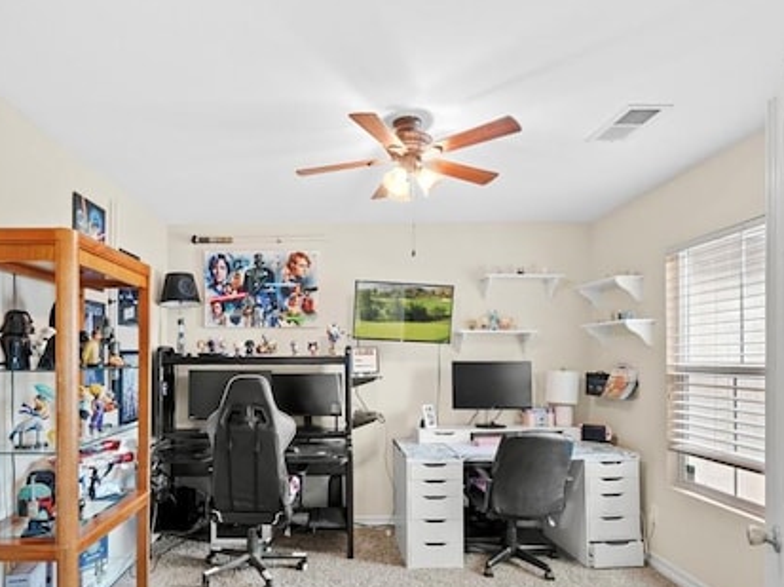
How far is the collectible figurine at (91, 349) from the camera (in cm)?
220.3
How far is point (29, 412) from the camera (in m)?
2.06
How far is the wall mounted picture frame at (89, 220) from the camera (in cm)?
294.5
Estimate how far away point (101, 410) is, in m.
2.40
